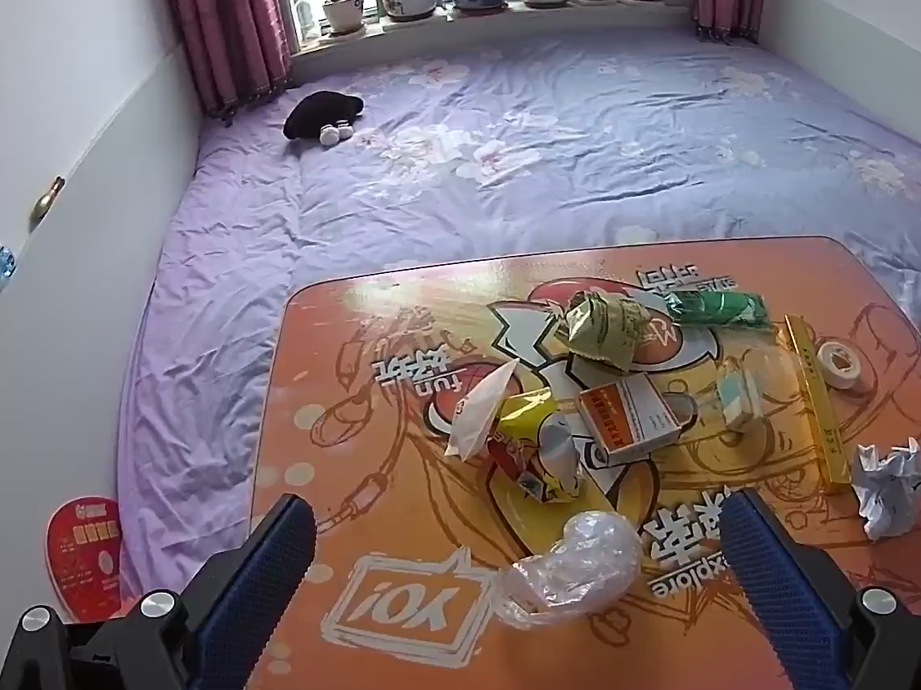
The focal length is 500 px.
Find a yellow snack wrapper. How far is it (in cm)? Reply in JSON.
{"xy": [532, 445], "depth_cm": 27.8}
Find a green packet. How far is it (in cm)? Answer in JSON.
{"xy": [686, 306], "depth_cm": 38.1}
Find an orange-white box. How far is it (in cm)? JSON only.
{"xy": [627, 416], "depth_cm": 30.0}
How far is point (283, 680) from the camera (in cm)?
20.3
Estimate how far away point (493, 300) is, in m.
0.399
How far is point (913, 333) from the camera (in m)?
0.374
